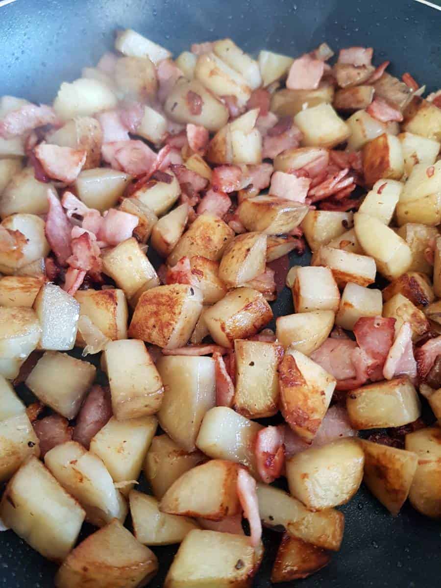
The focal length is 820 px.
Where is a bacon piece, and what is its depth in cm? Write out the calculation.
Position in the image: (250, 504)
Edge pixels: (241, 467), (257, 545)
Span in pixels = √((257 - 241)² + (545 - 467)²) = 80 px
True span ≈ 2.4 cm
Depth = focal length × true span / span in pixels = 820 × 2.4 / 80 = 24.6 cm
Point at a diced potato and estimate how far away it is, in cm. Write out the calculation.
Position in the image: (185, 396)
Edge pixels: (182, 447), (189, 356)
Span in pixels = √((189 - 182)² + (447 - 356)²) = 91 px
True span ≈ 3.1 cm
Depth = focal length × true span / span in pixels = 820 × 3.1 / 91 = 27.9 cm
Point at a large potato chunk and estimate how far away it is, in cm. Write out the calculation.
Position in the image: (303, 393)
Edge pixels: (299, 351), (309, 441)
Span in pixels = √((309 - 299)² + (441 - 351)²) = 91 px
True span ≈ 3.0 cm
Depth = focal length × true span / span in pixels = 820 × 3.0 / 91 = 27.0 cm
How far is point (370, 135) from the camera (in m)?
0.355
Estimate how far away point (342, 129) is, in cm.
35.4
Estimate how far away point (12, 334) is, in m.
0.272
